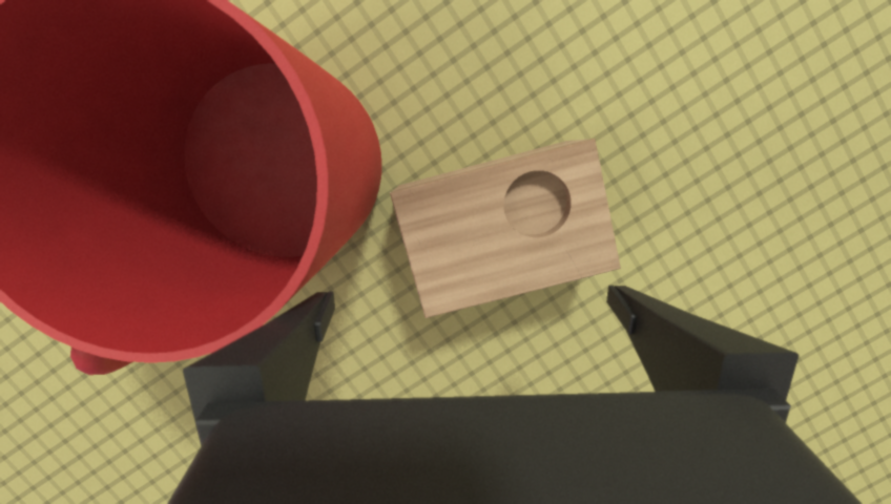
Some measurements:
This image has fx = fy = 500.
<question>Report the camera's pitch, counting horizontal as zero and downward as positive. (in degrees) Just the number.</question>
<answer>79</answer>
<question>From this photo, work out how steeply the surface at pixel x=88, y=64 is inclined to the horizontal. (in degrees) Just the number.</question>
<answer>90</answer>
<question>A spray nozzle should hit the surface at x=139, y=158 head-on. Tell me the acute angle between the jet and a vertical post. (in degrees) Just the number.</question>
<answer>89</answer>
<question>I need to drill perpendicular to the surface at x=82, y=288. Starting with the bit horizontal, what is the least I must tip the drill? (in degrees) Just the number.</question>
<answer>0</answer>
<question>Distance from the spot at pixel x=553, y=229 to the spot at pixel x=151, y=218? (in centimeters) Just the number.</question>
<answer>16</answer>
